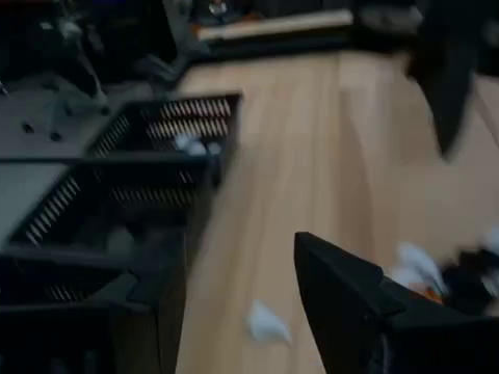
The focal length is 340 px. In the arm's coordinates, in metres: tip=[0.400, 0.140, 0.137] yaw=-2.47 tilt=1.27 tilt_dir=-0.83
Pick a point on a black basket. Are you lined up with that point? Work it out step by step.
Black basket: pixel (120, 206)
Where the gripper would land if lowered vertically: below the image
Gap right in the image ≈ -0.151 m
Gap up in the image ≈ 0.192 m
Image right, in the arm's axes = (cos(yaw), sin(yaw)) = (cos(-2.47), sin(-2.47)) = (-0.783, -0.622)
Image up, in the arm's axes = (-sin(yaw), cos(yaw)) = (0.622, -0.783)
Move = gap right * image right + gap up * image up = -0.151 * (-0.783, -0.622) + 0.192 * (0.622, -0.783) = (0.238, -0.056) m
New position = tip + move = (0.400, 0.140) + (0.238, -0.056) = (0.638, 0.084) m
Distance to move = sqrt(0.238^2 + (-0.056)^2) = 0.244 m
Lined up (within 0.02 m)? 0.244 >= 0.02, so no
